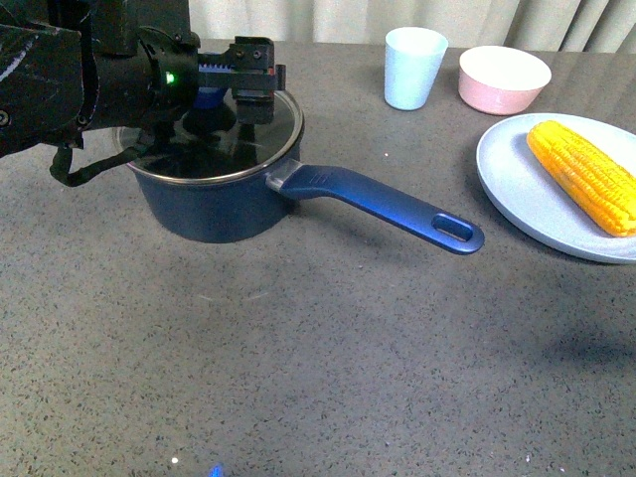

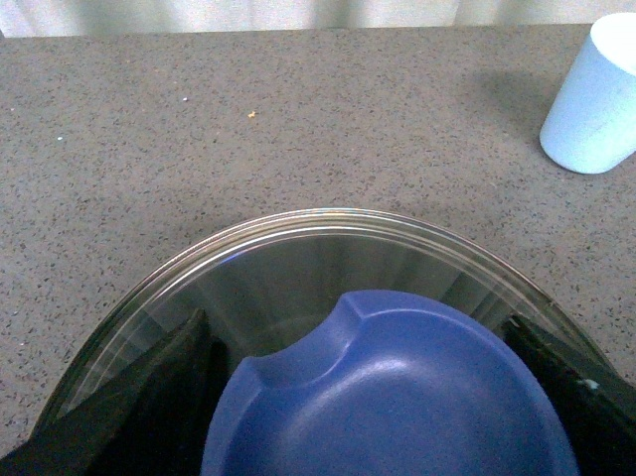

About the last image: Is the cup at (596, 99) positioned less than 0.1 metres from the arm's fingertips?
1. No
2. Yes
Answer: 1
